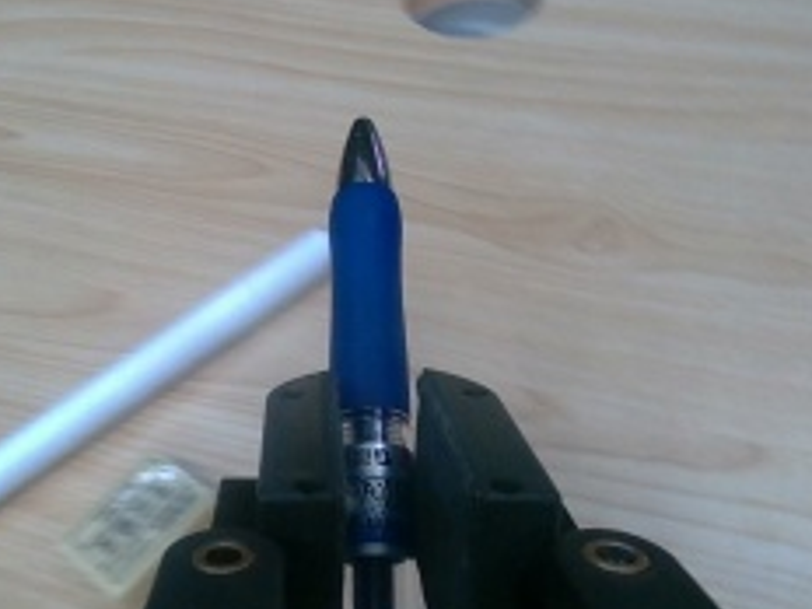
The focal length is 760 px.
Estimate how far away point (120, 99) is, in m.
0.277
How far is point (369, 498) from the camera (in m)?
0.100
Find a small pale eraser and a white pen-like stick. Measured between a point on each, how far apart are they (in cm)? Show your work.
Small pale eraser: pixel (155, 509), depth ≈ 17.7 cm
White pen-like stick: pixel (288, 274), depth ≈ 21.1 cm
Gap in the image plane ≈ 6.7 cm
Depth gap = 21.1 − 17.7 = 3.4 cm
Total distance = √(gap in the image plane² + depth gap²) = √(6.7² + 3.4²) = 7.5 cm
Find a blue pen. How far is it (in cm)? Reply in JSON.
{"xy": [376, 344], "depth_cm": 10.8}
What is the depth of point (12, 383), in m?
0.217
